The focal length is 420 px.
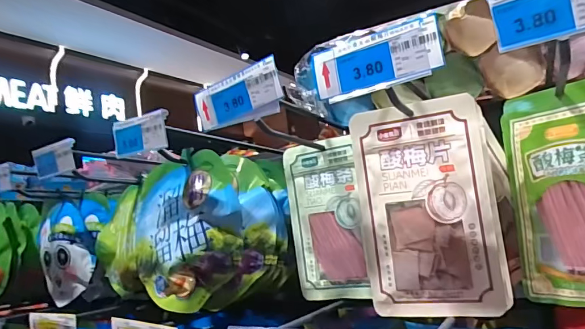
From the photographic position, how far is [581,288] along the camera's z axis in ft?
1.172

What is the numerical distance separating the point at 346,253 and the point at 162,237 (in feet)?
0.710

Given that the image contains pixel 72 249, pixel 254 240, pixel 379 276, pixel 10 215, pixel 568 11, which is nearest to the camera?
pixel 568 11

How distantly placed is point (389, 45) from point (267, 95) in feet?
0.382

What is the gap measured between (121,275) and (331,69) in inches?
18.78

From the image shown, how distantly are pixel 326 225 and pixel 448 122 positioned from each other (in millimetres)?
198

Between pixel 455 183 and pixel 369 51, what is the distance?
0.462ft

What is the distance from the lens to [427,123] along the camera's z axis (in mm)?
384

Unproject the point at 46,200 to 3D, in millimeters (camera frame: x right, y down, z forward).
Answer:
(-439, 64, 750)

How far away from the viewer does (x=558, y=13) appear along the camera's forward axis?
264mm

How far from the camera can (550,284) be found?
1.244 feet

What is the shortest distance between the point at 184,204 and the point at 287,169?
0.135 meters

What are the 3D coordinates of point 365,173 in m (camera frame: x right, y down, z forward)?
(0.070, 0.009, 0.405)

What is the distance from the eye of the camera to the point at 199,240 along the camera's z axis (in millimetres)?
461

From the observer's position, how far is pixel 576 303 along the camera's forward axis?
362 mm

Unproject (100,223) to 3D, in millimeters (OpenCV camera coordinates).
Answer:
(-331, 102, 724)

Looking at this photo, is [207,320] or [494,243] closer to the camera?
[494,243]

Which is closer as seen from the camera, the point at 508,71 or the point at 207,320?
the point at 508,71

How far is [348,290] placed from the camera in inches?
19.96

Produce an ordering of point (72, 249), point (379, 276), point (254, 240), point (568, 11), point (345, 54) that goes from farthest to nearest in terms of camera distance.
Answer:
1. point (72, 249)
2. point (254, 240)
3. point (379, 276)
4. point (345, 54)
5. point (568, 11)

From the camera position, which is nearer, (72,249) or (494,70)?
(494,70)

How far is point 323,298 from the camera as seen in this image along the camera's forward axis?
0.512 metres

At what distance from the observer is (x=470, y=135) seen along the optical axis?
36.9 cm
